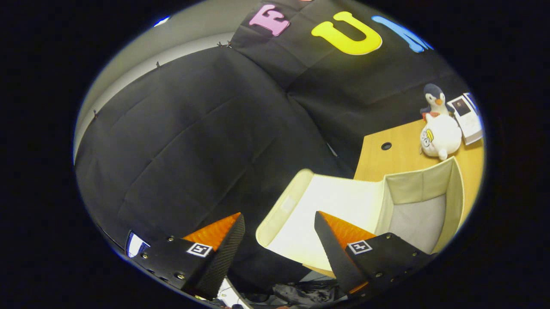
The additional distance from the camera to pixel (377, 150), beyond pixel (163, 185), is 0.127 m.
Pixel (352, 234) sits 0.086 m from the camera.
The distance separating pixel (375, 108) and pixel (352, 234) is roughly 0.810 m.
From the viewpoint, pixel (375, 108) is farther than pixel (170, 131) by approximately 0.113 m.
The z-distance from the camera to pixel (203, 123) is 0.582 m.
